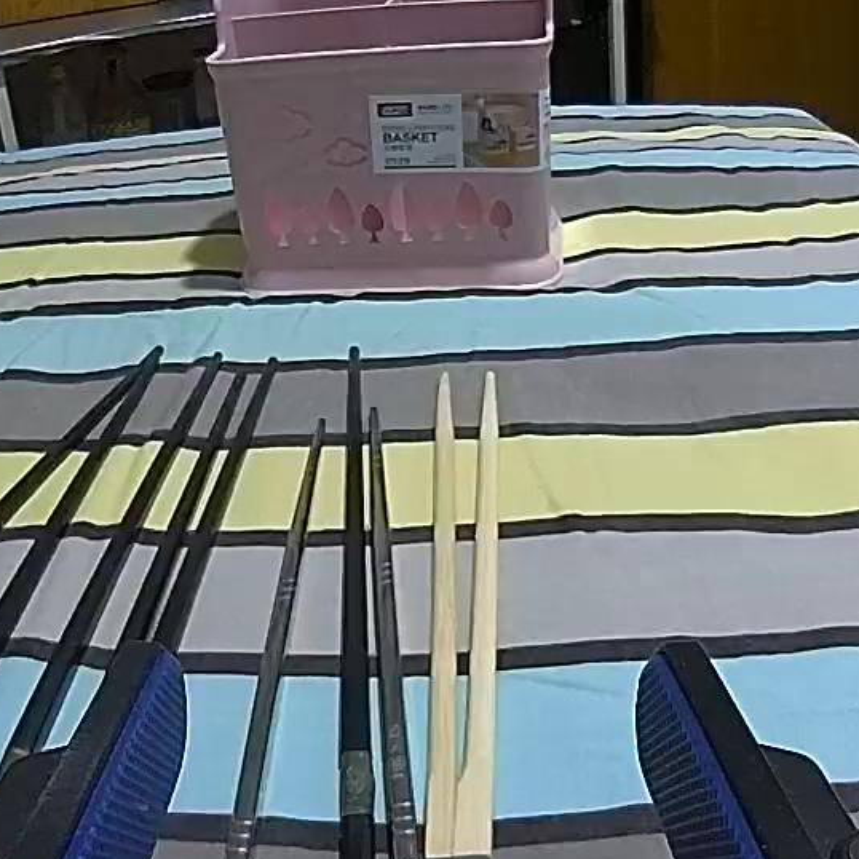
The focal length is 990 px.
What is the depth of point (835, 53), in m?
1.805
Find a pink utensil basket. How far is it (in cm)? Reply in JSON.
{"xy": [379, 93], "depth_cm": 38.7}
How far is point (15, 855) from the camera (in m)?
0.075
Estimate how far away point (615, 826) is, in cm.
18.8
